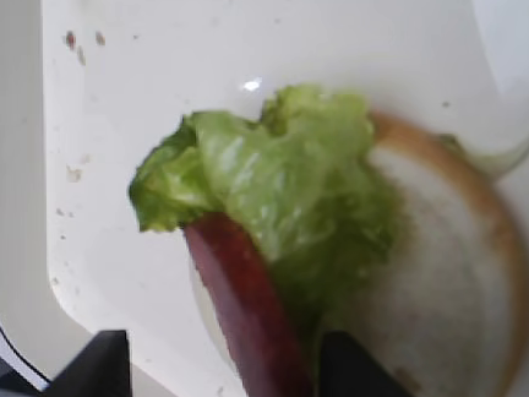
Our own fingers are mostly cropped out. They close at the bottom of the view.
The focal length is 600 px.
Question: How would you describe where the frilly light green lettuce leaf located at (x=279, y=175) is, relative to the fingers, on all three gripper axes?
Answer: Right: 1.1cm, up: 3.9cm and forward: 1.2cm.

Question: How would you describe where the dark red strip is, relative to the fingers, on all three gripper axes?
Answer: Right: 0.6cm, up: 1.1cm and forward: 0.1cm.

